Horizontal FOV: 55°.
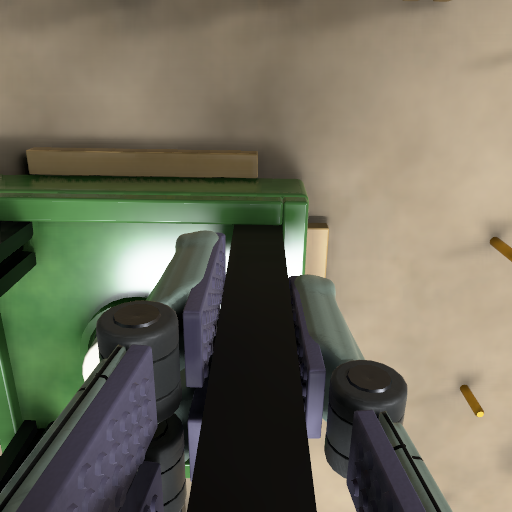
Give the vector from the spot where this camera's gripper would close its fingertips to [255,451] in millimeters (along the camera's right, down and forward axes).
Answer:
(0, 11, -53)

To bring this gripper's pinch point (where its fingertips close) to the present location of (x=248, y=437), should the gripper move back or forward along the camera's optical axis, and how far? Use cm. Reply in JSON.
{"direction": "back", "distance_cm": 5.0}

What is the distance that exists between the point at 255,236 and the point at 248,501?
11.2 centimetres

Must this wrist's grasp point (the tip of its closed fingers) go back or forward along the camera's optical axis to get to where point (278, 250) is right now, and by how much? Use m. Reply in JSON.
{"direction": "forward", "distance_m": 0.031}

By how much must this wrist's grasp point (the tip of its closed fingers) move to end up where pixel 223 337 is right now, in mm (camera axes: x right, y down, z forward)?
(-7, -2, -21)

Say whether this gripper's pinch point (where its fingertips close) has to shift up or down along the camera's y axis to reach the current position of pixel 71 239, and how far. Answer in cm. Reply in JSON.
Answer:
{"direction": "up", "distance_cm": 2.7}

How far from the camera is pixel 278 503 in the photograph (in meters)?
0.070

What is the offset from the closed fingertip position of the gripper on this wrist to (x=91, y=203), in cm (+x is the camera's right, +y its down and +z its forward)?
(-6.0, -4.0, 4.8)

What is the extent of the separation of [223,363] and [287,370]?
1.3cm

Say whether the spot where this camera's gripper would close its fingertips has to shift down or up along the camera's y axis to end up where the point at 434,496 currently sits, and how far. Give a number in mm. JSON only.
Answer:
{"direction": "down", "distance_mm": 17}

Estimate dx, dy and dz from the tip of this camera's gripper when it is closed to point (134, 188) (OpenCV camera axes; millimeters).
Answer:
(-47, -46, 59)

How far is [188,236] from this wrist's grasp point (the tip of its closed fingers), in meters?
0.031

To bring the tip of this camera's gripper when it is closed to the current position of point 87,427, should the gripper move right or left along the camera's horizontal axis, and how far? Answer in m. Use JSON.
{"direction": "left", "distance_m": 0.022}

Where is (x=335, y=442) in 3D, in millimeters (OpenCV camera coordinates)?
(16, 37, 97)

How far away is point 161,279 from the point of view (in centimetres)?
11.1

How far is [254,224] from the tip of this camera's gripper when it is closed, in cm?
6.0

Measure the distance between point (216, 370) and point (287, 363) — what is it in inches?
0.58

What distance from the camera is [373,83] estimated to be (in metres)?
0.197

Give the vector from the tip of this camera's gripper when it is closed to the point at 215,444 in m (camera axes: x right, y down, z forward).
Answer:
(-0.007, 0.010, -0.051)

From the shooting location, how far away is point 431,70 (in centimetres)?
19.5
